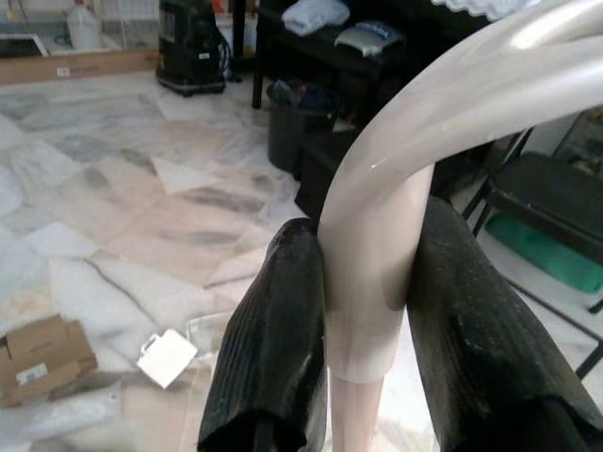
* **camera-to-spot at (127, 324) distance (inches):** 34.7
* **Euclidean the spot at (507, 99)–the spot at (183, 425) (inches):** 33.0
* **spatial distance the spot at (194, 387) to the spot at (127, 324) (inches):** 8.9
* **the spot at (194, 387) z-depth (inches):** 31.5
